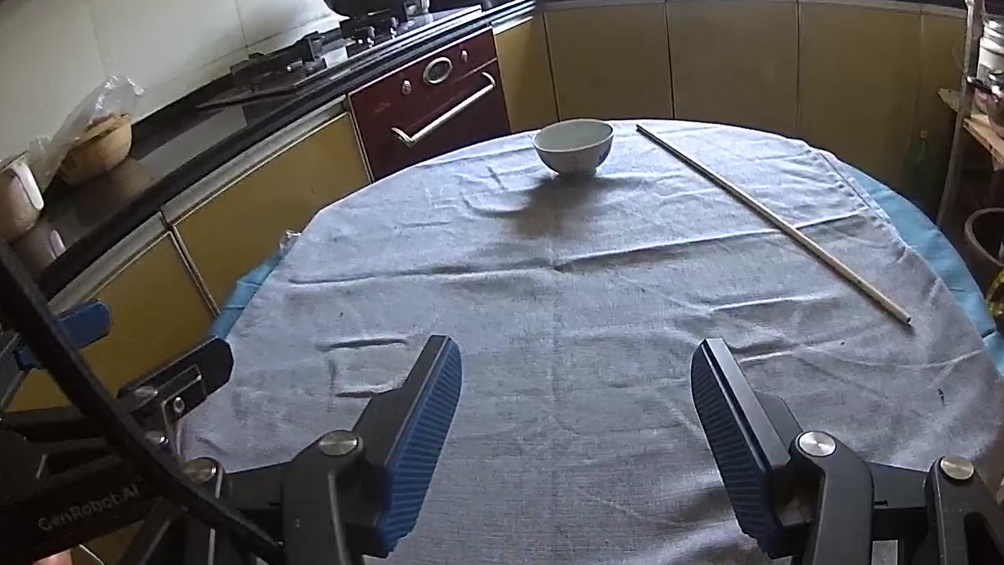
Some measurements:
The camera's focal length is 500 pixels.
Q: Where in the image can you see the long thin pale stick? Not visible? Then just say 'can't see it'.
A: (768, 213)
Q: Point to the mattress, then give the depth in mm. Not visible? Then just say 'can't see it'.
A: can't see it
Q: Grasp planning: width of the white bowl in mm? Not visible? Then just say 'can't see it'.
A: 112 mm
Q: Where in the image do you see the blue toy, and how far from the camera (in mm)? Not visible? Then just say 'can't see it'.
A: can't see it
